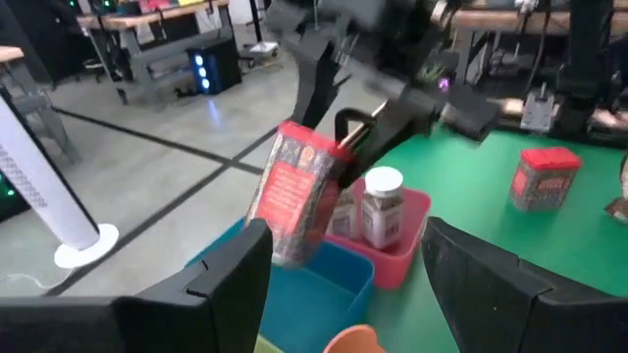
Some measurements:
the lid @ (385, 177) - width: 4.5cm
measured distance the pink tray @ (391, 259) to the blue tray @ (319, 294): 10.7cm
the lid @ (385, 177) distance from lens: 40.6cm
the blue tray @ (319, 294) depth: 39.9cm
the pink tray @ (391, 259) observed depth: 35.5cm
